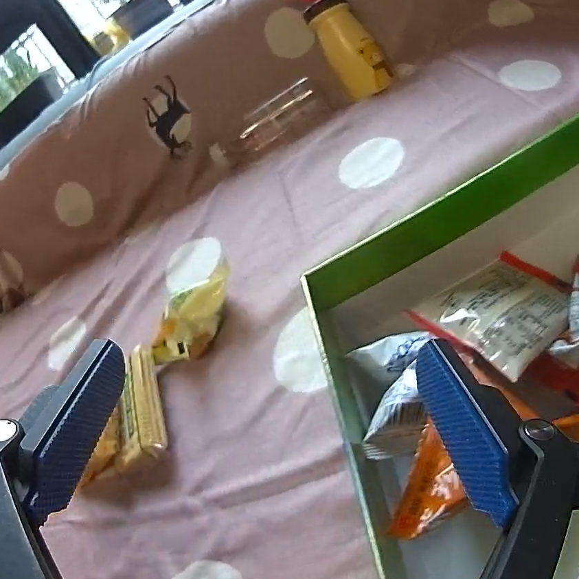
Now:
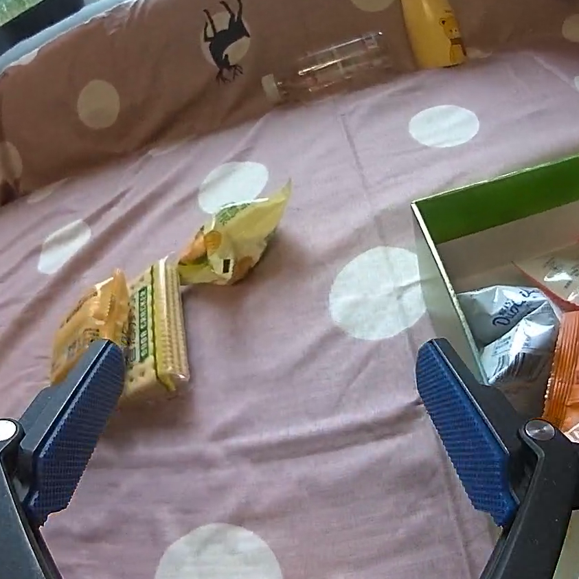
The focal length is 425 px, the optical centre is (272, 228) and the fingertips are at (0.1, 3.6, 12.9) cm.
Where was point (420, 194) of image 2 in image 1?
[340, 246]
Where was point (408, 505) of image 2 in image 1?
[346, 533]
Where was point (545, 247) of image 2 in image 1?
[461, 274]
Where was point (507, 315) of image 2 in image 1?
[396, 365]
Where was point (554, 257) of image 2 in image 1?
[455, 292]
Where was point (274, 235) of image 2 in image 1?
[225, 309]
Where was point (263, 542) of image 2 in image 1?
[236, 572]
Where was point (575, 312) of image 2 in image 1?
[464, 351]
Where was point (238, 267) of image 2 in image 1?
[197, 344]
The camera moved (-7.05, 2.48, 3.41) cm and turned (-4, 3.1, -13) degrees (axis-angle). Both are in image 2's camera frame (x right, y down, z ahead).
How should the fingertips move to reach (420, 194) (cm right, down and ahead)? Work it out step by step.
Match in image 1: (340, 246)
Lens distortion: small
Without the rotation = (340, 246) rotated by (4, -3.1, 13) degrees = (314, 229)
Shift in x = 314 - 420 = -106 px
Pixels from centre = 314 - 272 = 42 px
Depth = (focal length × move right - pixels from centre × move ahead) / shift = (425 × (-7.05) - 42 × 3.41) / (-106) = (-2996.25 - 143.22) / (-106) = -3139.47 / (-106) = 29.6 cm
Right of the camera ≈ 10.8 cm
Down from the camera ≈ -2.5 cm
From the fingertips = (right, down, depth) - fingertips = (10.8, -2.5, 29.6) - (0.1, 3.6, 12.9) = (10.7, -6.1, 16.7) cm
Between the fingers? no
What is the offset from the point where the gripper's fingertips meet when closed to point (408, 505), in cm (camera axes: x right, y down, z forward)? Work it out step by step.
Match in image 1: (346, 533)
Lens distortion: too large to triangulate
Depth by eye ≈ 15.9 cm
Right of the camera ≈ 6.3 cm
Down from the camera ≈ 12.9 cm
From the fingertips = (right, down, depth) - fingertips = (6.3, 12.9, 15.9) - (0.1, 3.6, 12.9) = (6.2, 9.3, 3.0) cm
Between the fingers? no
